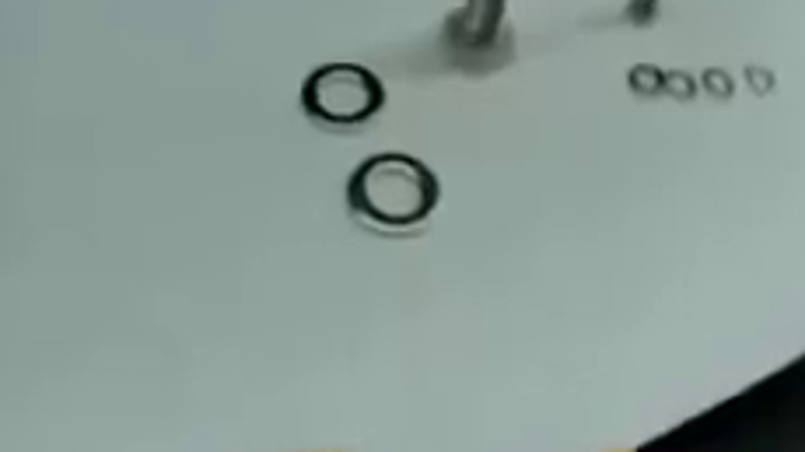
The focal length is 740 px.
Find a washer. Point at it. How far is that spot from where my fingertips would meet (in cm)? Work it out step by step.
Where the fingertips would meet: pixel (446, 420), depth ≈ 12.4 cm
Washer: pixel (369, 169), depth ≈ 29.1 cm
Ahead = object depth - fingertip depth = 29.1 - 12.4 = 16.7 cm
Right of the fingertips ≈ -3.3 cm
Down from the fingertips ≈ -3.6 cm
Straight-line distance = √(ahead² + right² + down²) = √(16.7² + (-3.3)² + (-3.6)²) = 17.4 cm
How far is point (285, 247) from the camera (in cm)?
26.5
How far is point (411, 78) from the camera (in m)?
0.32
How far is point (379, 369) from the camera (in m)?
0.24
